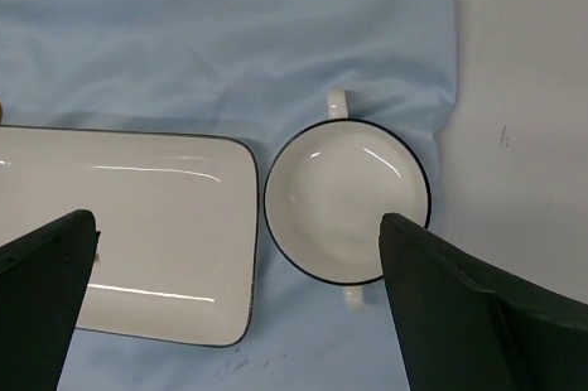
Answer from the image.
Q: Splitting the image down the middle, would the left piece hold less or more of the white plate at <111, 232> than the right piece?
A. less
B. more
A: B
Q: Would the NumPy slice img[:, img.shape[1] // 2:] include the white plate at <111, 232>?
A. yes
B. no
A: B
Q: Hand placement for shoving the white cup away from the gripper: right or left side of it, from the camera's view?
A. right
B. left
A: B
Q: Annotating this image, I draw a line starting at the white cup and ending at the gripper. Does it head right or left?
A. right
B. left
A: B
